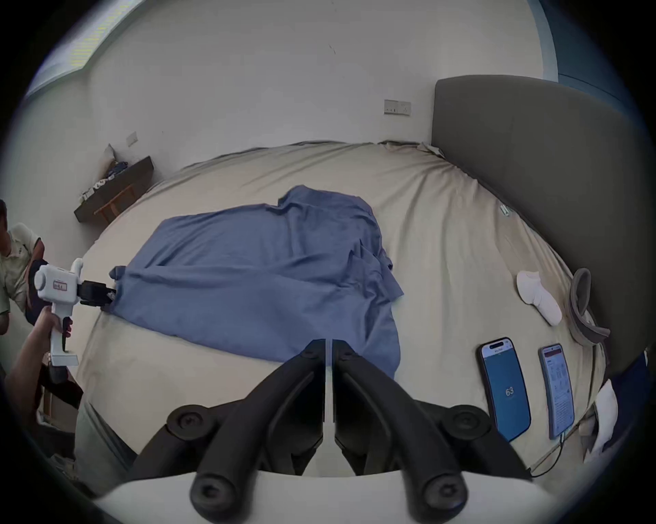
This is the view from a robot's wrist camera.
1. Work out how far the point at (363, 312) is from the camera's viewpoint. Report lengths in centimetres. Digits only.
25.0
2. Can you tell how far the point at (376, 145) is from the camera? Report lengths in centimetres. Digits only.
104.4
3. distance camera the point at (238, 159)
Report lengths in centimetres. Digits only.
98.6
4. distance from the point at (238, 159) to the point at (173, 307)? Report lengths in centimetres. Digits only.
103.6
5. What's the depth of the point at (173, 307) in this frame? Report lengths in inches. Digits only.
10.5
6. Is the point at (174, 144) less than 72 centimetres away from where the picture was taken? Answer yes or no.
no
